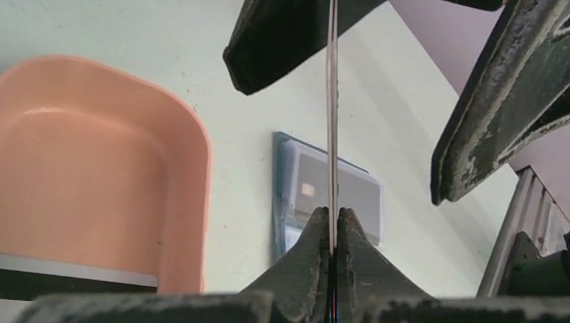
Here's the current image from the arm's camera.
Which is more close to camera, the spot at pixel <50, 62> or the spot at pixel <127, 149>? the spot at pixel <50, 62>
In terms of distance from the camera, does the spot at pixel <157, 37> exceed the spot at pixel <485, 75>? yep
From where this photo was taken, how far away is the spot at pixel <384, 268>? 0.090 m
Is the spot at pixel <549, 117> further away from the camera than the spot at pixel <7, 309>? nope
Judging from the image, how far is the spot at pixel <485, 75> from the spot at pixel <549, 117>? 0.032 m
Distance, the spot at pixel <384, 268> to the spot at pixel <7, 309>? 0.178 m
